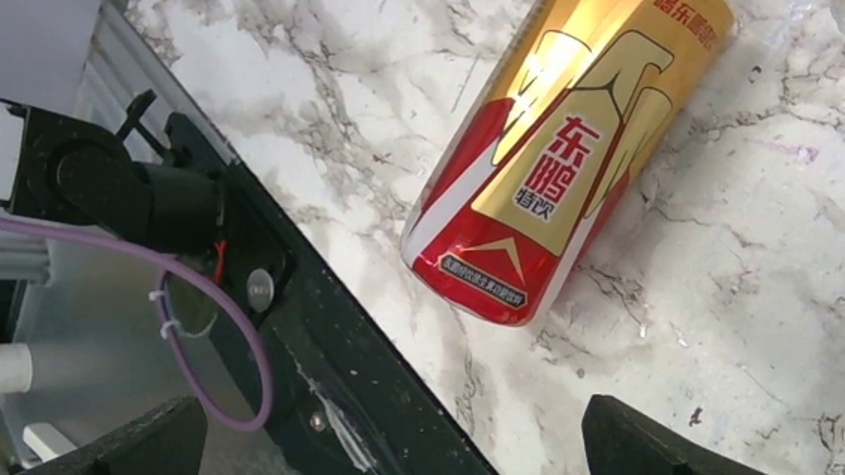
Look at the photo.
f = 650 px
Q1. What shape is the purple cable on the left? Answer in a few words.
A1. A curved loop

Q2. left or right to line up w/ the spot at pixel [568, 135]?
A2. right

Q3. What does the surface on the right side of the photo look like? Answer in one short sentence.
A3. It is a white surface with grey marble-like veins.

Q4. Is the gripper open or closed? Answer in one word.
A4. Open

